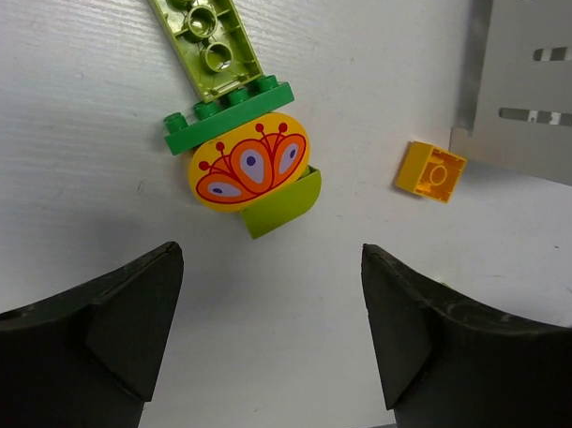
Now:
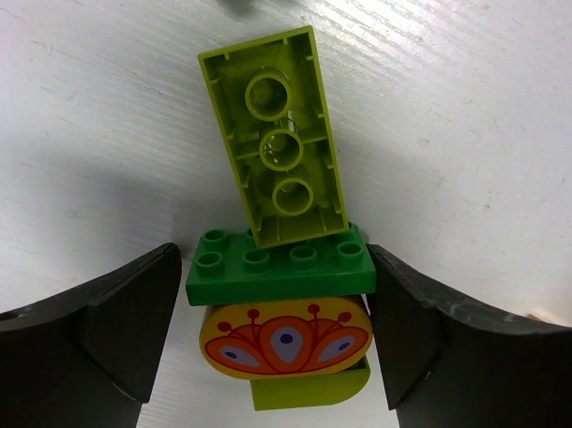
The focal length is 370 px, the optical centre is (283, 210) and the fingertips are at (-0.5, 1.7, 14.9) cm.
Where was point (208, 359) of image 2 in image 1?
[202, 200]
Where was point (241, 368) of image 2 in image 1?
[229, 200]
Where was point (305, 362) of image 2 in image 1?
[271, 179]
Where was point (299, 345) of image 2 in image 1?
[262, 163]
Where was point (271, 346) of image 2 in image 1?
[243, 172]
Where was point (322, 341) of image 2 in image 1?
[276, 154]
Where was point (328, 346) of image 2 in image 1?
[282, 157]
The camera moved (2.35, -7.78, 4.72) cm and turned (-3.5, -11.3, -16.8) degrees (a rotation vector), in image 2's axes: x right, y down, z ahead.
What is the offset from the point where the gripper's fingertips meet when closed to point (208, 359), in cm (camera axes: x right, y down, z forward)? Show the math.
Match in image 1: (202, 200)
Lens distortion: small
Without the rotation = (202, 200) rotated by (3.5, 11.3, 16.8) degrees = (284, 166)
Parallax in y = 166 - 359 = -193 px
Pixels from centre = 166 - 210 = -44 px
Depth = (focal length * move down - pixels from centre * move ahead) / parallax = (370 * (-7.78) - (-44) * 4.72) / (-193) = (-2878.6 - (-207.68)) / (-193) = -2670.92 / (-193) = 13.8 cm
Right of the camera = (x - centre x) * depth / focal length = (208 - 283) * 13.8 / 370 = -2.8 cm
Down from the camera = (y - centre y) * depth / focal length = (359 - 210) * 13.8 / 370 = 5.6 cm
From the fingertips = (right, down, depth) - fingertips = (-2.8, 5.6, 13.8) - (-0.5, 1.7, 14.9) = (-2.3, 3.9, -1.1) cm
Would closing now pinch that exact spot? maybe
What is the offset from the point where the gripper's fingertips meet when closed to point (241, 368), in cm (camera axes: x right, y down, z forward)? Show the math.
Match in image 1: (229, 200)
Lens distortion: small
Without the rotation = (229, 200) rotated by (3.5, 11.3, 16.8) degrees = (310, 173)
Parallax in y = 173 - 368 = -195 px
Pixels from centre = 173 - 210 = -37 px
Depth = (focal length * move down - pixels from centre * move ahead) / parallax = (370 * (-7.78) - (-37) * 4.72) / (-195) = (-2878.6 - (-174.64)) / (-195) = -2703.96 / (-195) = 13.9 cm
Right of the camera = (x - centre x) * depth / focal length = (241 - 283) * 13.9 / 370 = -1.6 cm
Down from the camera = (y - centre y) * depth / focal length = (368 - 210) * 13.9 / 370 = 5.9 cm
From the fingertips = (right, down, depth) - fingertips = (-1.6, 5.9, 13.9) - (-0.5, 1.7, 14.9) = (-1.1, 4.2, -1.0) cm
Would closing now pinch that exact spot? no
